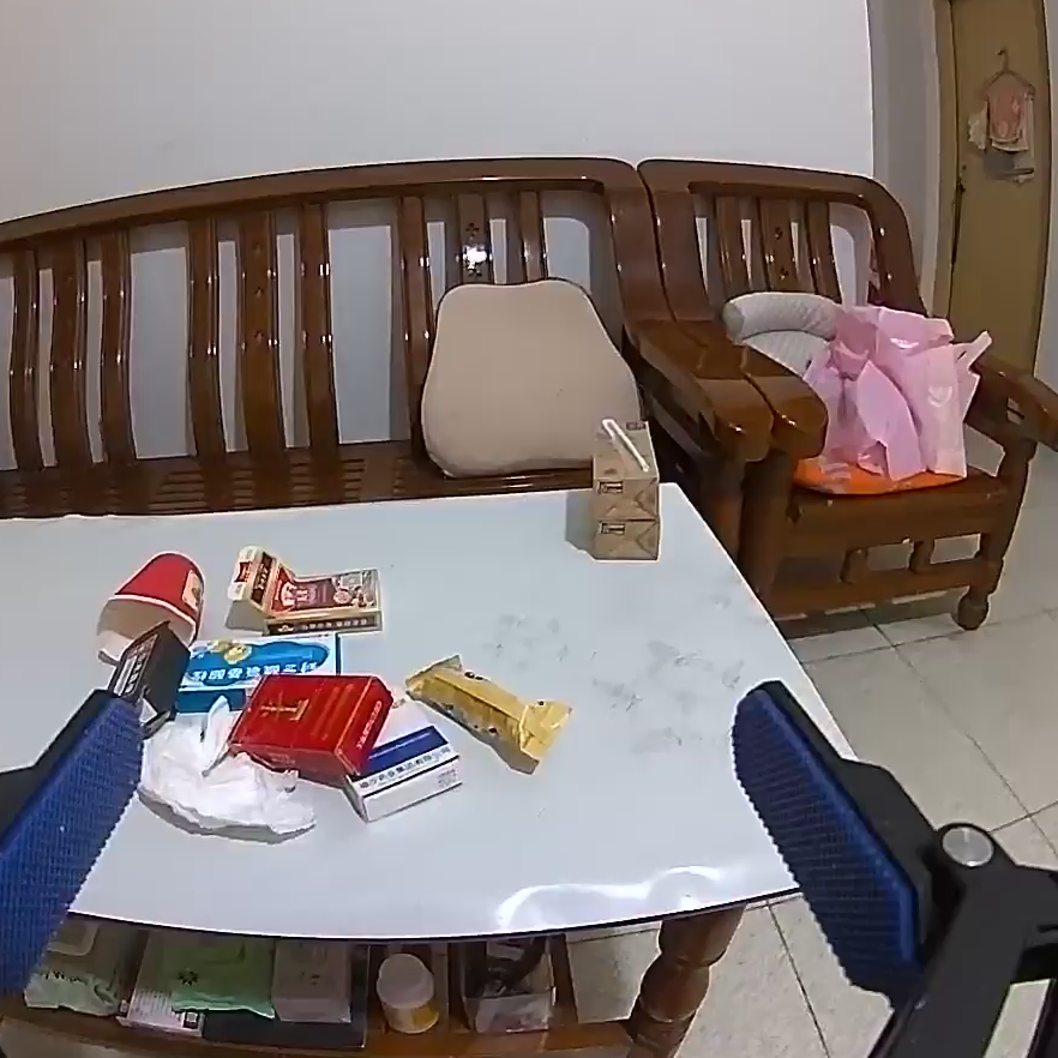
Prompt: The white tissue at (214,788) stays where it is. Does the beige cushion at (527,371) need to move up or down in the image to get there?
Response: Down

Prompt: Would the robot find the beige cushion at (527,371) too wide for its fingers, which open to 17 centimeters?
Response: Yes

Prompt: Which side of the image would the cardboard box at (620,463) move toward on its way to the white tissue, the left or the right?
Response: Left

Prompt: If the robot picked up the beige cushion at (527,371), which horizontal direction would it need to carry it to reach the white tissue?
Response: Left

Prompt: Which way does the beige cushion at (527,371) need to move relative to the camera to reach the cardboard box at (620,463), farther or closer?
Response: Closer

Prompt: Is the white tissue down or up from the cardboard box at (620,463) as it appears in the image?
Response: Down

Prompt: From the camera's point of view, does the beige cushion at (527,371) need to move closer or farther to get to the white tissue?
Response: Closer

